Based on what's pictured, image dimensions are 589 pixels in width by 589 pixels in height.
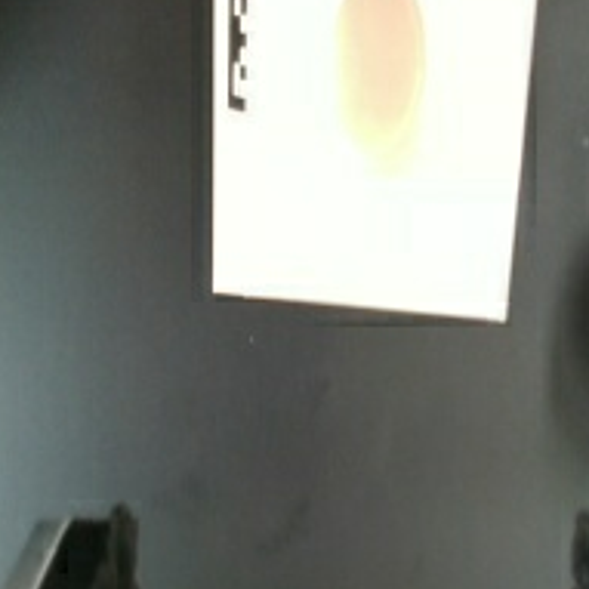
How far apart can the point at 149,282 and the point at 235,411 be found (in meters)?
0.04

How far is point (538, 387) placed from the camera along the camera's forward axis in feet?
0.57

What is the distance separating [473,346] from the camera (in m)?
0.17

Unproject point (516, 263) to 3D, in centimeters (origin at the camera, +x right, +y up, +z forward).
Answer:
(7.8, 0.6, 16.7)

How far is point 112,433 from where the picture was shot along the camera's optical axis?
0.18 metres

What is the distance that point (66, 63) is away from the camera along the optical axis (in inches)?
6.41

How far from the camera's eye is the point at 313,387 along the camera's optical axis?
174mm

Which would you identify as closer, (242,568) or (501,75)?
(501,75)

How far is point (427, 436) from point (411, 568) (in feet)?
0.10

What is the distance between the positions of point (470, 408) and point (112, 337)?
12.8 centimetres

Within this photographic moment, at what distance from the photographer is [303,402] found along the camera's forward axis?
17.5cm

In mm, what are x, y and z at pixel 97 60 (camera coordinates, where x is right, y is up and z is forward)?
(-64, 43, 162)

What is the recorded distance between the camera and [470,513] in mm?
180

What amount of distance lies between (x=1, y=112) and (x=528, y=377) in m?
0.19

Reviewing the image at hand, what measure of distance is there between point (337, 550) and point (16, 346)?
0.398 feet

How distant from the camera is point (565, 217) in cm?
16.5

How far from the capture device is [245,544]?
18.3cm

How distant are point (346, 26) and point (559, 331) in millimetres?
97

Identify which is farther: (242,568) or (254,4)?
(242,568)

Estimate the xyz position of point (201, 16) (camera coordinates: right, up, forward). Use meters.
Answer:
(-0.030, 0.050, 0.158)
